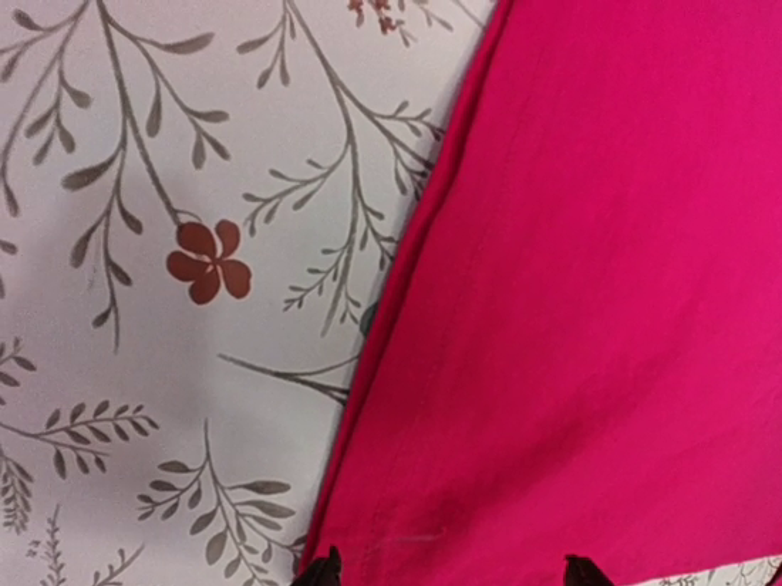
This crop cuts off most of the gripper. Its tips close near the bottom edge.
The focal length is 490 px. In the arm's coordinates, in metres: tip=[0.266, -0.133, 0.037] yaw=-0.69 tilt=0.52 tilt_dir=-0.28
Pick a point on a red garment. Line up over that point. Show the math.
Red garment: at (626, 313)
Where the gripper would land: (393, 503)
Gap right in the image ≈ 0.079 m
Gap up in the image ≈ 0.043 m
Image right, in the arm's axes = (cos(yaw), sin(yaw)) = (cos(-0.69), sin(-0.69)) = (0.771, -0.637)
Image up, in the arm's axes = (-sin(yaw), cos(yaw)) = (0.637, 0.771)
Move = gap right × image right + gap up × image up = 0.079 × (0.771, -0.637) + 0.043 × (0.637, 0.771) = (0.088, -0.017) m
Goal = tip + move = (0.266, -0.133) + (0.088, -0.017) = (0.354, -0.150) m
Distance to move = √(0.088² + (-0.017)²) = 0.090 m
Lined up already (within 0.02 m)? 0.090 ≥ 0.02, so no
